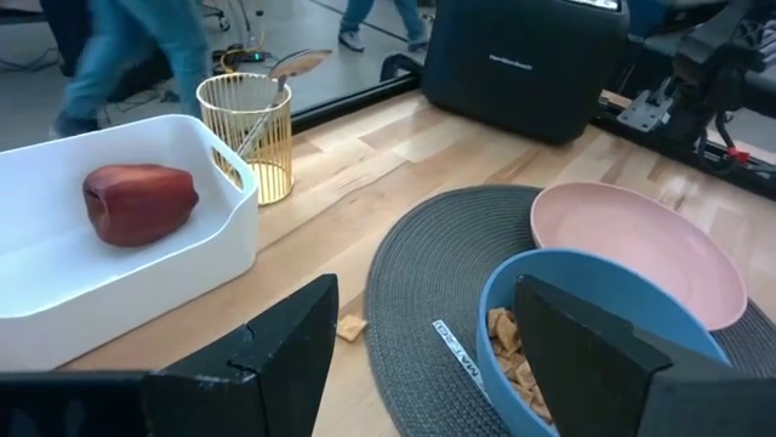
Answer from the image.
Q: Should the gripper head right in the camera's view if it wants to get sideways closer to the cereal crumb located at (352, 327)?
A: no
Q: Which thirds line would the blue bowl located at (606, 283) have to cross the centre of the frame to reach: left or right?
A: left
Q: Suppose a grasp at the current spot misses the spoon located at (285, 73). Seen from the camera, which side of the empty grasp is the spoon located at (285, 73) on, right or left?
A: left
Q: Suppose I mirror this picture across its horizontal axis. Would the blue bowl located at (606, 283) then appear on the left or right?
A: right
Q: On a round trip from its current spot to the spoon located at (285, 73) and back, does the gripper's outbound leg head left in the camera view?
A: yes
